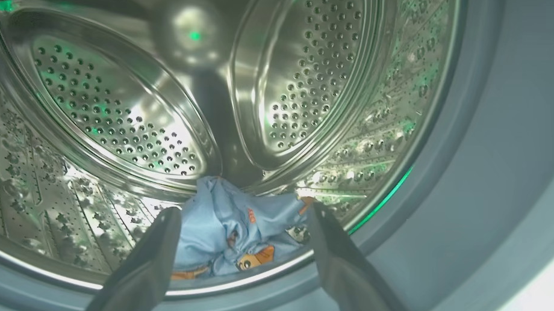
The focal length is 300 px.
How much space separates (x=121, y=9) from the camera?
350 mm

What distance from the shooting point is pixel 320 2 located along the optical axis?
15.37 inches

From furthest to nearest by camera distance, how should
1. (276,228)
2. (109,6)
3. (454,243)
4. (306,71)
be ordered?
(306,71) → (109,6) → (276,228) → (454,243)

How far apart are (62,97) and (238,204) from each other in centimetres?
31.4

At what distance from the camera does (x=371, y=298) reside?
6.6cm

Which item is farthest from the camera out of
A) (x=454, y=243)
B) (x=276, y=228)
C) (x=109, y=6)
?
(x=109, y=6)

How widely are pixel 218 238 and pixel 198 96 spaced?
222mm

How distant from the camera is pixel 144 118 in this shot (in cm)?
41.7

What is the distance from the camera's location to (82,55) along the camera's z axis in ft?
1.23

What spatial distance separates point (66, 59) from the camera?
1.226 feet

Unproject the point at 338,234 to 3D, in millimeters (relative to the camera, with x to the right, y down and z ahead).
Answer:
(18, 24, 86)

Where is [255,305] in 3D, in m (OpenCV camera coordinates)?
(-0.014, 0.096, 0.179)

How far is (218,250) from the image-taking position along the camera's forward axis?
0.837 feet

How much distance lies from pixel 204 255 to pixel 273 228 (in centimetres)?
6.6

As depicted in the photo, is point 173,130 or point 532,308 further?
point 173,130

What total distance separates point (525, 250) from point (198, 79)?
0.37 meters

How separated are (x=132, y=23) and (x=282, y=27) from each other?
186 mm

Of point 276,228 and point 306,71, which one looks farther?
point 306,71

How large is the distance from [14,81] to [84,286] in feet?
1.10

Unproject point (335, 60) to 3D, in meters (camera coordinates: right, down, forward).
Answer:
(0.079, -0.129, 0.424)

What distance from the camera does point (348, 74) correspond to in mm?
436

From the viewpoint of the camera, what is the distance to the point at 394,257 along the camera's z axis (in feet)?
0.47

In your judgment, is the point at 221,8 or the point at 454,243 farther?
the point at 221,8
